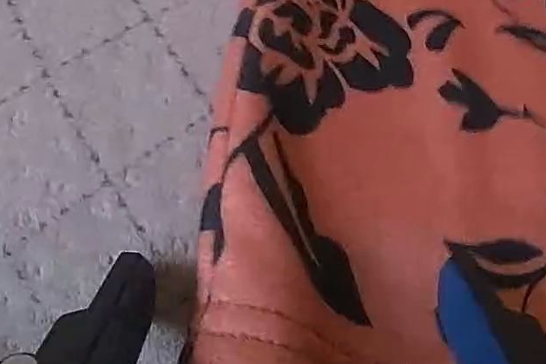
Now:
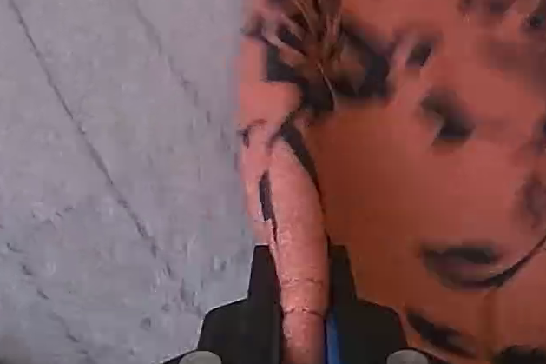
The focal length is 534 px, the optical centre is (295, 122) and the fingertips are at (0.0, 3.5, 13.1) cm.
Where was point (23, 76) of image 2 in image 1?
[21, 77]
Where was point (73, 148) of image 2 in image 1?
[71, 149]
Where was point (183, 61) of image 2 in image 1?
[186, 57]
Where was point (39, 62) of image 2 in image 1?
[38, 63]
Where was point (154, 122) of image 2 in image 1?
[155, 121]
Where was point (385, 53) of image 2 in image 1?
[402, 39]
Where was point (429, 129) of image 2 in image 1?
[452, 117]
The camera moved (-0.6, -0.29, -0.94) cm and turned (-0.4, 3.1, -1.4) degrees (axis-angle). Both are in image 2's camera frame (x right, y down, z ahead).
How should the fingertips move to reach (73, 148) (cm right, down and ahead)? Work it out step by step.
Match in image 1: (71, 149)
Lens distortion: noticeable, but triangulation still works here
Corrected for the turn = (71, 149) rotated by (0.4, -3.1, 1.4) degrees = (36, 140)
Shift in x = 36 - 73 = -37 px
Pixels from centre = 36 - 295 = -259 px
Depth = (focal length * move right - pixels from centre * move ahead) / shift = (534 * (-0.6) - (-259) * (-0.94)) / (-37) = (-320.4 - 243.46) / (-37) = -563.86 / (-37) = 15.2 cm
Right of the camera: about -6.7 cm
Down from the camera: about 0.8 cm
From the fingertips = (right, down, depth) - fingertips = (-6.7, 0.8, 15.2) - (0.0, 3.5, 13.1) = (-6.7, -2.7, 2.1) cm
Between the fingers? no
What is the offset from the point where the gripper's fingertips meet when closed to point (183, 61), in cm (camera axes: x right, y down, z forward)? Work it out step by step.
Match in image 1: (186, 57)
Lens distortion: small
Corrected for the turn = (186, 57) rotated by (0.4, -3.1, 1.4) degrees = (157, 49)
Shift in x = 157 - 183 = -26 px
Pixels from centre = 157 - 295 = -138 px
Depth = (focal length * move right - pixels from centre * move ahead) / shift = (534 * (-0.6) - (-138) * (-0.94)) / (-26) = (-320.4 - 129.72) / (-26) = -450.12 / (-26) = 17.3 cm
Right of the camera = (x - centre x) * depth / focal length = (183 - 295) * 17.3 / 534 = -3.6 cm
Down from the camera = (y - centre y) * depth / focal length = (61 - 122) * 17.3 / 534 = -2.0 cm
From the fingertips = (right, down, depth) - fingertips = (-3.6, -2.0, 17.3) - (0.0, 3.5, 13.1) = (-3.6, -5.5, 4.2) cm
Between the fingers? no
